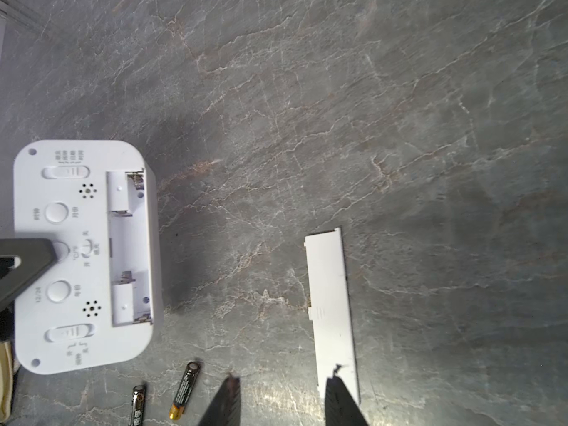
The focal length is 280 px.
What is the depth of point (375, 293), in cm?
16.8
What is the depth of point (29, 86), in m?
0.463
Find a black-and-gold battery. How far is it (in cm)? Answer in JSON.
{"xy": [192, 368], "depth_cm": 22.1}
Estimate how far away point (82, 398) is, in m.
0.300
